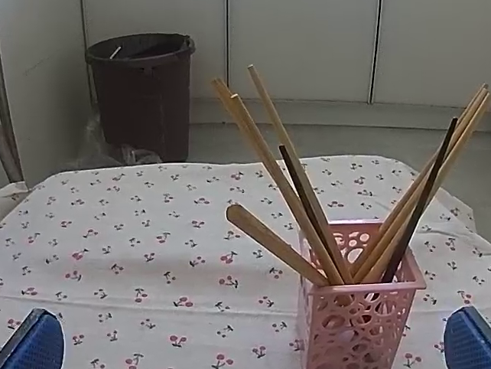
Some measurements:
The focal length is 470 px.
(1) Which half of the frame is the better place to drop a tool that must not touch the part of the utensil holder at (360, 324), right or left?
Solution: left
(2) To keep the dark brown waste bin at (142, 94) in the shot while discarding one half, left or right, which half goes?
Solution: right
